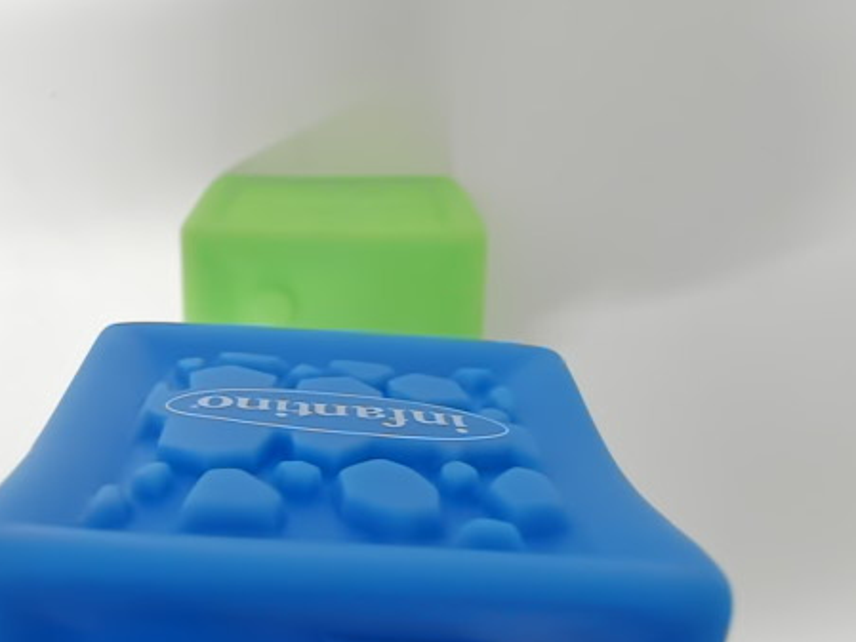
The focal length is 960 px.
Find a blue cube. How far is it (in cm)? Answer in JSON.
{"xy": [384, 595], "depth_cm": 7.0}
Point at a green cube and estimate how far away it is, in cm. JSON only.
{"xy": [376, 252], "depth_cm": 16.9}
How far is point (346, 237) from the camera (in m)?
0.169
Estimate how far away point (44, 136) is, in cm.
21.6
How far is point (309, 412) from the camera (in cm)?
9.1
